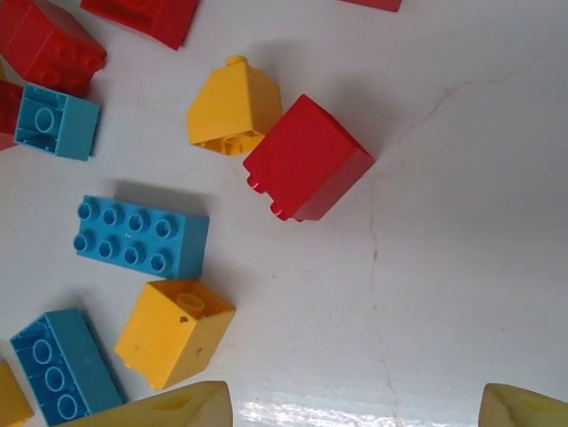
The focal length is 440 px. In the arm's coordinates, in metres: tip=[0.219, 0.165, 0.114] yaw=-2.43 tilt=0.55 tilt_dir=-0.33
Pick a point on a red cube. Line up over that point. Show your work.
Red cube: at (308, 161)
Where the gripper would land: (424, 325)
Gap right in the image ≈ -0.041 m
Gap up in the image ≈ 0.067 m
Image right, in the arm's axes = (cos(yaw), sin(yaw)) = (cos(-2.43), sin(-2.43)) = (-0.757, -0.653)
Image up, in the arm's axes = (-sin(yaw), cos(yaw)) = (0.653, -0.757)
Move = gap right * image right + gap up * image up = -0.041 * (-0.757, -0.653) + 0.067 * (0.653, -0.757) = (0.075, -0.024) m
New position = tip + move = (0.219, 0.165) + (0.075, -0.024) = (0.294, 0.141) m
Length of the move = sqrt(0.075^2 + (-0.024)^2) = 0.079 m
Lined up to begin with (within 0.02 m)? 0.079 >= 0.02, so no
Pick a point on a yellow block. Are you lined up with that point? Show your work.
Yellow block: at (178, 322)
Where the gripper would land: (424, 325)
Gap right in the image ≈ -0.103 m
Gap up in the image ≈ 0.000 m
Image right, in the arm's axes = (cos(yaw), sin(yaw)) = (cos(-2.43), sin(-2.43)) = (-0.757, -0.653)
Image up, in the arm's axes = (-sin(yaw), cos(yaw)) = (0.653, -0.757)
Move = gap right * image right + gap up * image up = -0.103 * (-0.757, -0.653) + 0.000 * (0.653, -0.757) = (0.078, 0.067) m
New position = tip + move = (0.219, 0.165) + (0.078, 0.067) = (0.297, 0.232) m
Length of the move = sqrt(0.078^2 + 0.067^2) = 0.103 m
Lined up (within 0.02 m)? 0.103 >= 0.02, so no
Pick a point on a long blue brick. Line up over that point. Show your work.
Long blue brick: at (155, 241)
Where the gripper would land: (424, 325)
Gap right in the image ≈ -0.125 m
Gap up in the image ≈ 0.035 m
Image right, in the arm's axes = (cos(yaw), sin(yaw)) = (cos(-2.43), sin(-2.43)) = (-0.757, -0.653)
Image up, in the arm's axes = (-sin(yaw), cos(yaw)) = (0.653, -0.757)
Move = gap right * image right + gap up * image up = -0.125 * (-0.757, -0.653) + 0.035 * (0.653, -0.757) = (0.117, 0.055) m
New position = tip + move = (0.219, 0.165) + (0.117, 0.055) = (0.336, 0.220) m
Length of the move = sqrt(0.117^2 + 0.055^2) = 0.129 m
Lined up to begin with (within 0.02 m)? 0.129 >= 0.02, so no
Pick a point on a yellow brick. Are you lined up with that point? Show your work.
Yellow brick: at (10, 409)
Where the gripper would land: (424, 325)
Gap right in the image ≈ -0.237 m
Gap up in the image ≈ -0.062 m
Image right, in the arm's axes = (cos(yaw), sin(yaw)) = (cos(-2.43), sin(-2.43)) = (-0.757, -0.653)
Image up, in the arm's axes = (-sin(yaw), cos(yaw)) = (0.653, -0.757)
Move = gap right * image right + gap up * image up = -0.237 * (-0.757, -0.653) + (-0.062) * (0.653, -0.757) = (0.139, 0.202) m
New position = tip + move = (0.219, 0.165) + (0.139, 0.202) = (0.358, 0.367) m
Length of the move = sqrt(0.139^2 + 0.202^2) = 0.245 m
Lined up (within 0.02 m)? 0.245 >= 0.02, so no
